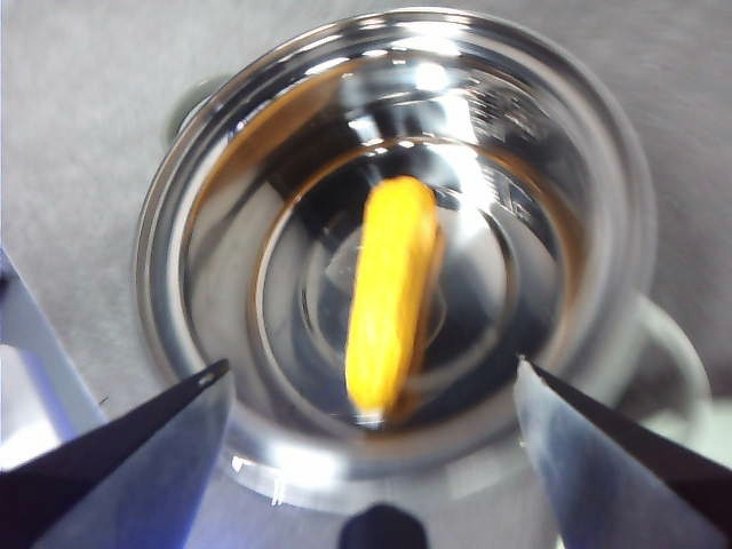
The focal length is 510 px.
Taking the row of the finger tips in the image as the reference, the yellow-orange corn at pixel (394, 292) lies above it.
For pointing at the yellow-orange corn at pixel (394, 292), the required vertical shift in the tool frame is down.
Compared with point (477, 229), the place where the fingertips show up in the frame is lower.
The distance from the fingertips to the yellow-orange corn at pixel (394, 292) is 135mm.
